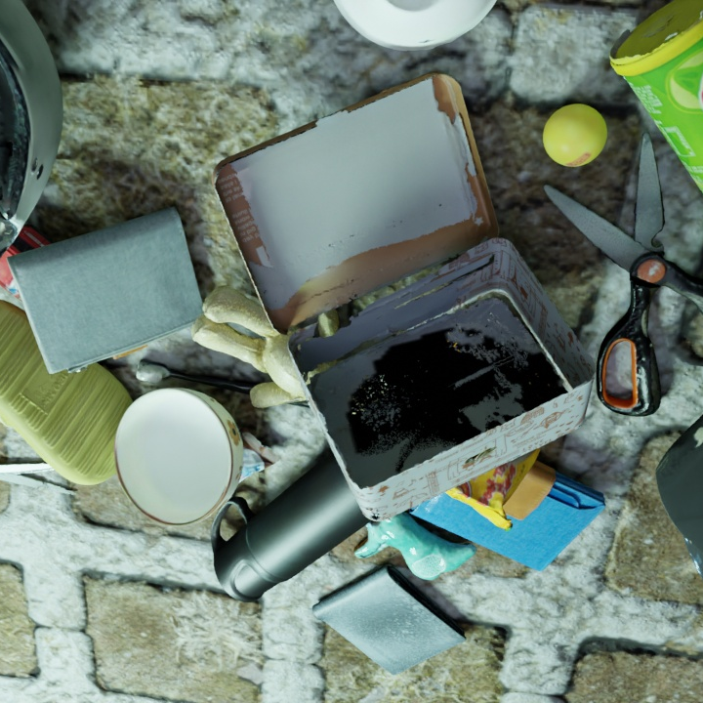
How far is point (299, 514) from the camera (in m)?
0.73
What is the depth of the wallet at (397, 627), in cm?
86.6
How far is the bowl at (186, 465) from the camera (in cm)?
75.2
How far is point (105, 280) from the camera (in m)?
0.67
